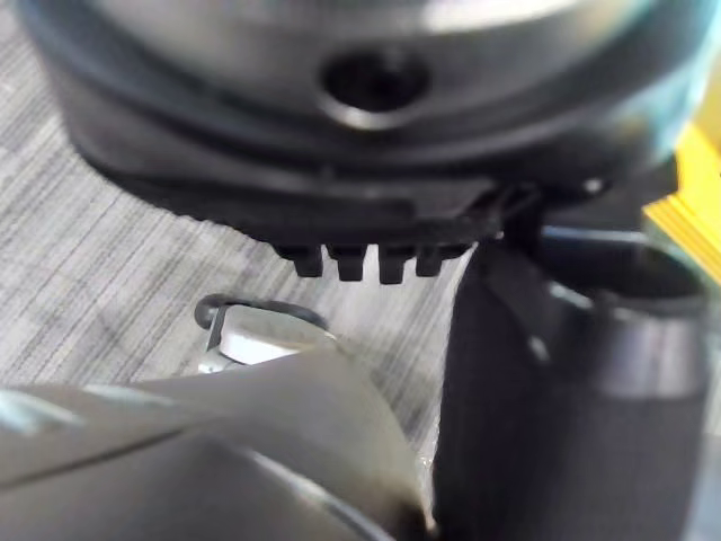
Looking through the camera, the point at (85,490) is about six centimetres away.
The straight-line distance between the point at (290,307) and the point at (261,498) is fifty centimetres.
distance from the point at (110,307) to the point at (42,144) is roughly twenty-five centimetres
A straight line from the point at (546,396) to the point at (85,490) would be eight centimetres long.
